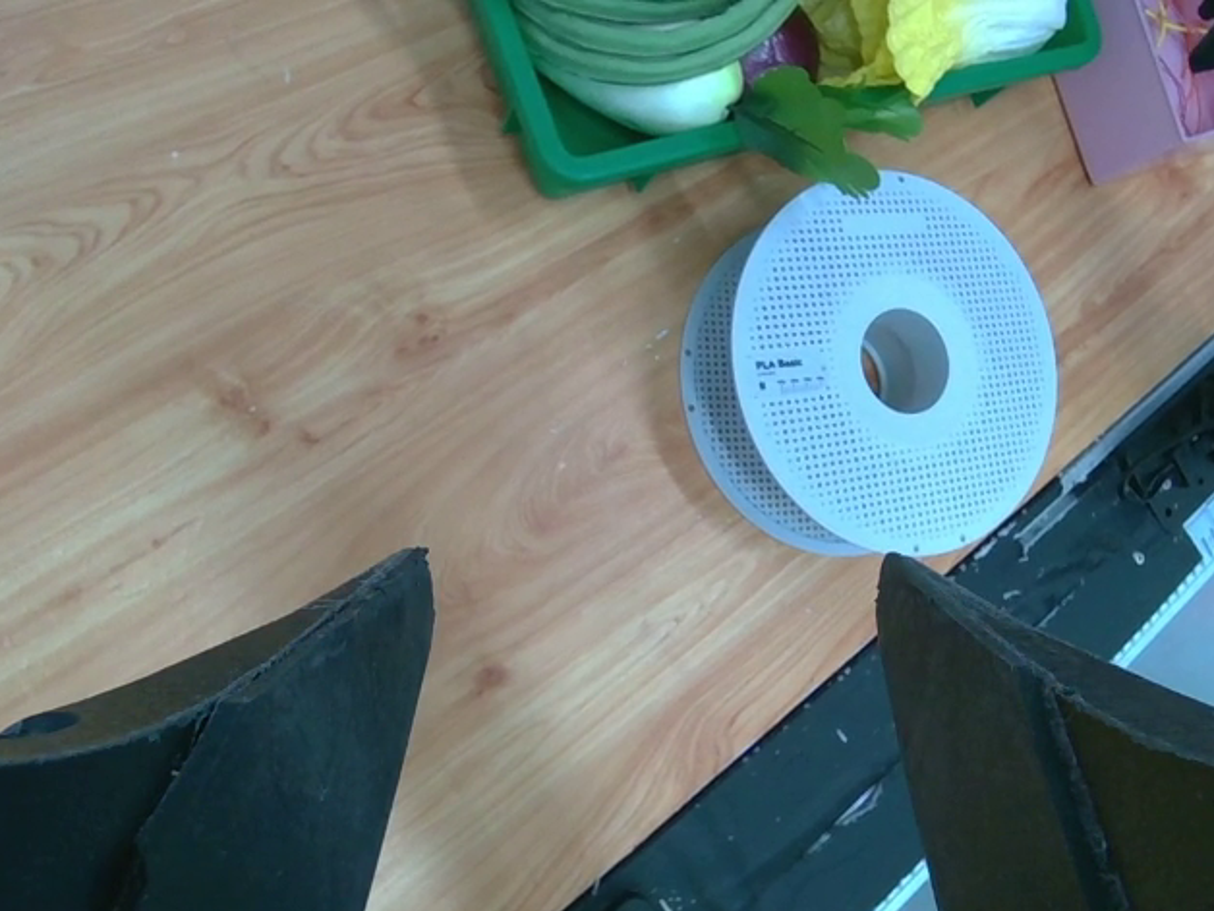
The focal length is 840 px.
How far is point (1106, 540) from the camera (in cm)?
54.8
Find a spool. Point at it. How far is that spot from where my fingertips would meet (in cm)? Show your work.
Where the fingertips would meet: at (652, 570), depth: about 14.9 cm
Spool: at (909, 310), depth: about 43.3 cm
Forward = object depth - fingertip depth = 43.3 - 14.9 = 28.4 cm
Right of the fingertips: about 13.0 cm
Down from the fingertips: about -10.1 cm
Straight-line distance = sqrt(forward^2 + right^2 + down^2) = sqrt(28.4^2 + 13.0^2 + (-10.1)^2) = 32.8 cm
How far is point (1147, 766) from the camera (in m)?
0.068
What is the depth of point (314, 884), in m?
0.099
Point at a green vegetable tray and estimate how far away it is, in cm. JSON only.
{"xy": [613, 159], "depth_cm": 38.2}
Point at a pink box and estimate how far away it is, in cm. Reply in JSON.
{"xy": [1149, 107], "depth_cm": 52.0}
